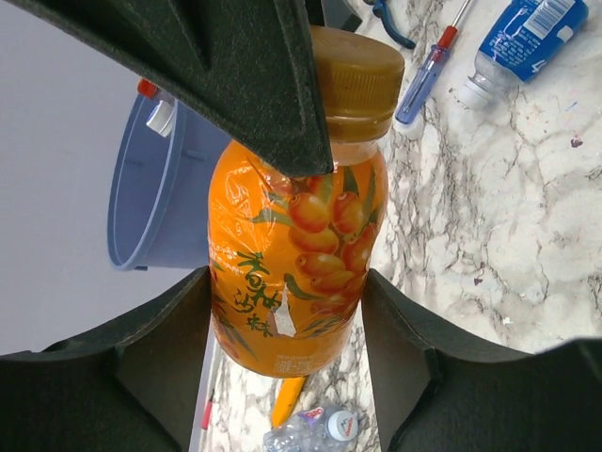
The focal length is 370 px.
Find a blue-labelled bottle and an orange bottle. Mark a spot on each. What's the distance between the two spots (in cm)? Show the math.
Blue-labelled bottle: pixel (533, 28), depth ~ 31.8 cm
Orange bottle: pixel (292, 240), depth ~ 10.5 cm
Gap across the image ~ 27.2 cm
Depth gap = 31.8 - 10.5 = 21.3 cm
Total distance = sqrt(gap across the image**2 + depth gap**2) = sqrt(27.2**2 + 21.3**2) = 34.5 cm
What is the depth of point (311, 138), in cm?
8.8
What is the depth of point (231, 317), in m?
0.094
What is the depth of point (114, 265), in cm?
42.0
